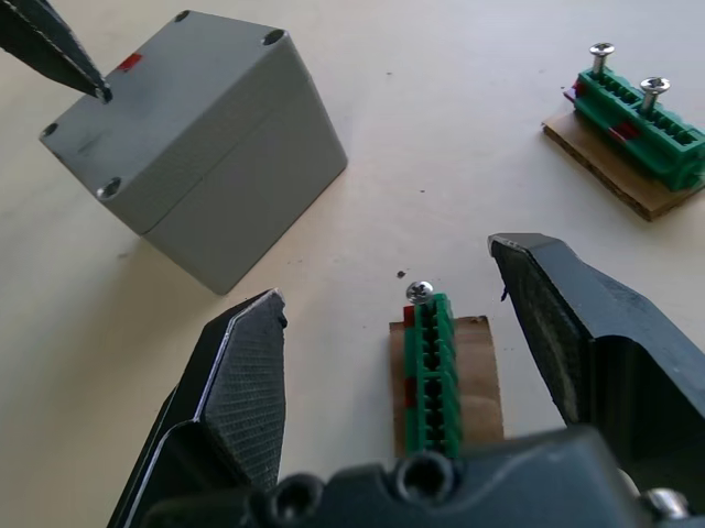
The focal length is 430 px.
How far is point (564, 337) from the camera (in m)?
0.068
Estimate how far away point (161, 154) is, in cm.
12.7
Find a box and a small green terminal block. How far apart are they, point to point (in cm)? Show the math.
Box: pixel (188, 144), depth ~ 13.1 cm
Small green terminal block: pixel (431, 358), depth ~ 11.3 cm
Offset in the image plane ~ 9.3 cm
Depth offset = 13.1 - 11.3 = 1.8 cm
Straight-line distance = sqrt(offset in the image plane**2 + depth offset**2) = sqrt(9.3**2 + 1.8**2) = 9.5 cm
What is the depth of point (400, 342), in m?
0.129
